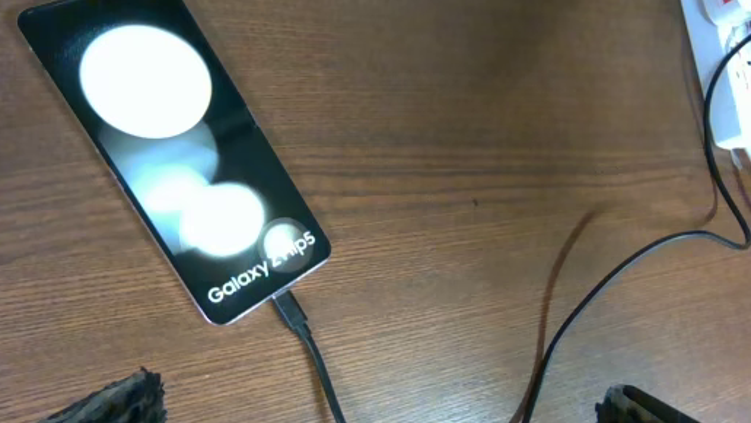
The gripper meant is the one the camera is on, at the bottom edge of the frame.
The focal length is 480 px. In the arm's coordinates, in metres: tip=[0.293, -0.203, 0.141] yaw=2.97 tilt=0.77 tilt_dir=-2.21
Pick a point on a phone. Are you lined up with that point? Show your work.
Phone: at (118, 43)
Going straight down, the gripper lands at: (261, 368)
Error right in the picture ≈ -0.078 m
Error up in the picture ≈ 0.148 m
Picture right, in the arm's axes = (cos(yaw), sin(yaw)) = (cos(2.97), sin(2.97)) = (-0.985, 0.171)
Picture up, in the arm's axes = (-sin(yaw), cos(yaw)) = (-0.171, -0.985)
Move = error right · picture right + error up · picture up = -0.078 · (-0.985, 0.171) + 0.148 · (-0.171, -0.985) = (0.052, -0.159) m
New position = tip + move = (0.293, -0.203) + (0.052, -0.159) = (0.345, -0.362) m
Length of the move = √(0.052² + (-0.159)²) = 0.167 m
Lined up (within 0.02 m)? 0.167 ≥ 0.02, so no
